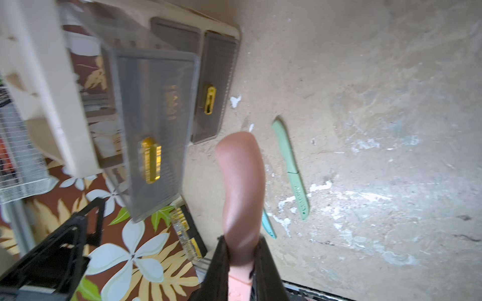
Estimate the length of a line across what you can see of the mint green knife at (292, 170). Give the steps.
Physical span ≈ 16.7 cm
Opposite edges: (276, 119), (307, 216)
Apparent span = √((307 − 276)² + (216 − 119)²) = 102 px
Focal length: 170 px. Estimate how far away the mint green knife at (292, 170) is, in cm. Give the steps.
Depth = focal length × physical span ÷ apparent span = 170 × 16.7 ÷ 102 = 27.8 cm
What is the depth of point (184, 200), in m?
0.65
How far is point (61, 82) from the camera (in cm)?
16.6
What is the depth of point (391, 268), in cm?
22.9
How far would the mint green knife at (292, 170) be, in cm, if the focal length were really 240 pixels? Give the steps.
Depth = focal length × physical span ÷ apparent span = 240 × 16.7 ÷ 102 = 39.3 cm
